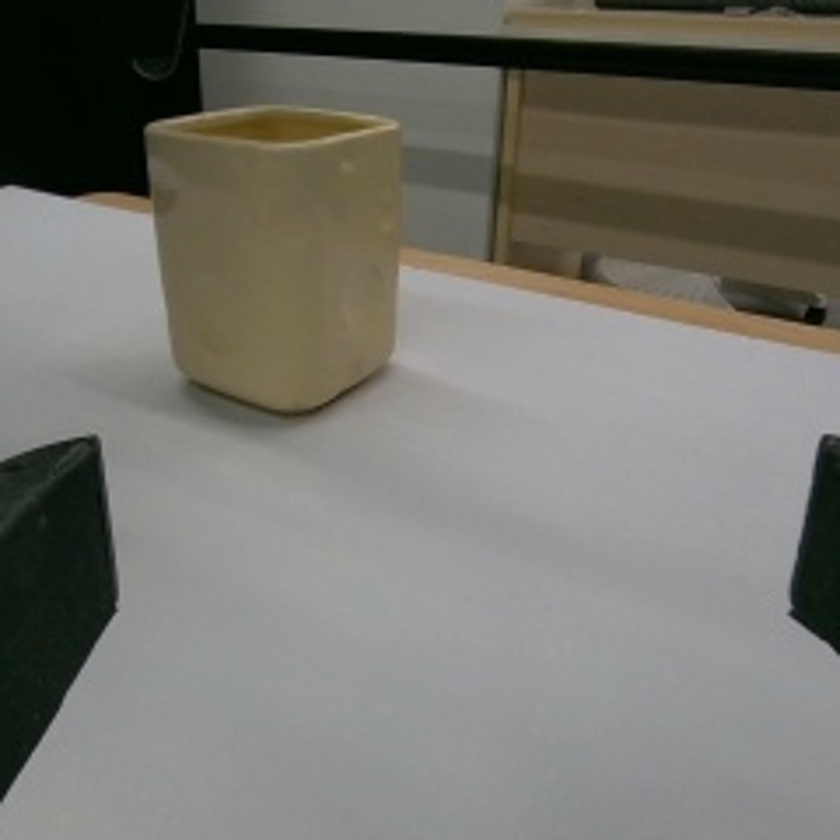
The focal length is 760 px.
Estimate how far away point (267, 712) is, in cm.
18.8
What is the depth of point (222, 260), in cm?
28.7
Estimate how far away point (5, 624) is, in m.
0.069
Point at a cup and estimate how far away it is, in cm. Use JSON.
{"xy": [278, 253], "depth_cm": 27.5}
